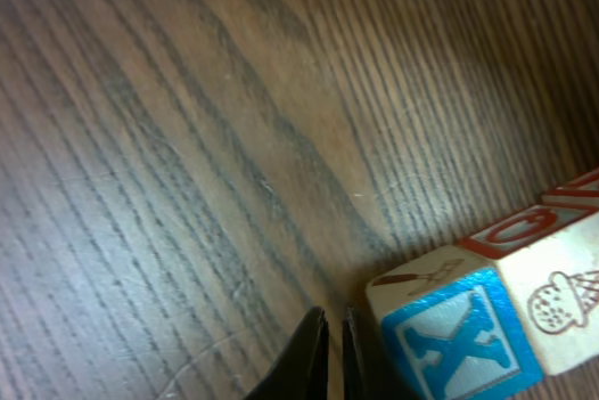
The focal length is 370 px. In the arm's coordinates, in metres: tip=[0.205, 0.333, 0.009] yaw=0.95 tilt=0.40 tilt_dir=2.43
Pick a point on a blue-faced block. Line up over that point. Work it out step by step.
Blue-faced block: pixel (457, 343)
Where the gripper would land: (331, 305)
Gap right in the image ≈ 0.028 m
Gap up in the image ≈ 0.000 m
Image right, in the arm's axes = (cos(yaw), sin(yaw)) = (cos(0.95), sin(0.95)) = (0.582, 0.813)
Image up, in the arm's axes = (-sin(yaw), cos(yaw)) = (-0.813, 0.582)
Move = gap right × image right + gap up × image up = 0.028 × (0.582, 0.813) + 0.000 × (-0.813, 0.582) = (0.016, 0.023) m
Goal = tip + move = (0.205, 0.333) + (0.016, 0.023) = (0.221, 0.356) m
Length of the move = √(0.016² + 0.023²) = 0.028 m
Lined up to begin with (within 0.02 m)? 0.028 ≥ 0.02, so no
